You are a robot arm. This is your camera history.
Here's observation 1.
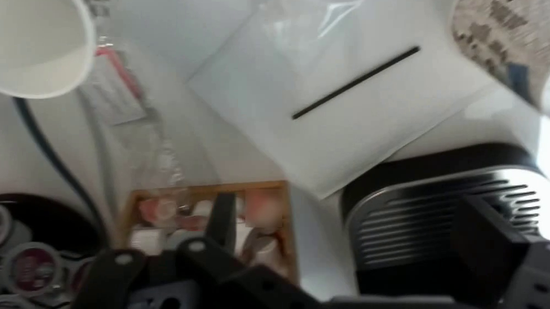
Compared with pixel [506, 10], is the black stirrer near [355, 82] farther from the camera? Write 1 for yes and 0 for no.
1
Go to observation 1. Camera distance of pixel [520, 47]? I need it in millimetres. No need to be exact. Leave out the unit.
231
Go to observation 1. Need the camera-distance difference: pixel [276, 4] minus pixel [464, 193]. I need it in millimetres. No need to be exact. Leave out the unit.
-81
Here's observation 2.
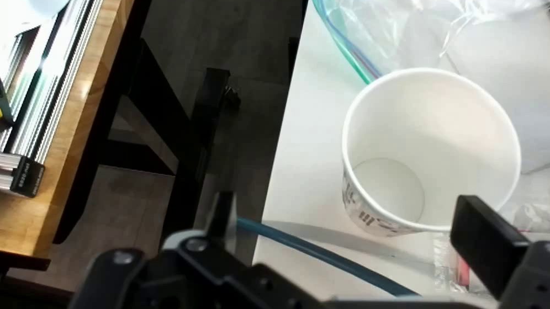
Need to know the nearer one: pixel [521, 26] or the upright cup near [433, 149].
upright cup near [433, 149]
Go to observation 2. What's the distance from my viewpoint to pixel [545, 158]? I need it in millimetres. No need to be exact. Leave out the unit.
319
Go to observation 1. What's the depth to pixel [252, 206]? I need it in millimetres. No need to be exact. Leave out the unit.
413
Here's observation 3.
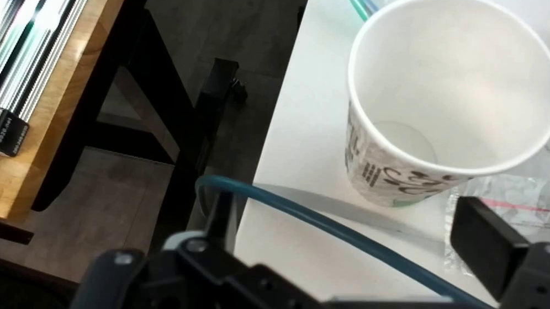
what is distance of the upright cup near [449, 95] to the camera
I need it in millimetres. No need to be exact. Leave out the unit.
239
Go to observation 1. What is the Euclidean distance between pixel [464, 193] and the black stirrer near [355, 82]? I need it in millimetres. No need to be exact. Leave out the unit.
148
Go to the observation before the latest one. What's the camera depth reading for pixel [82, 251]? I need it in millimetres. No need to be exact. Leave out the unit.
1159
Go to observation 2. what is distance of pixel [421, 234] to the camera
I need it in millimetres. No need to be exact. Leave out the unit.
302
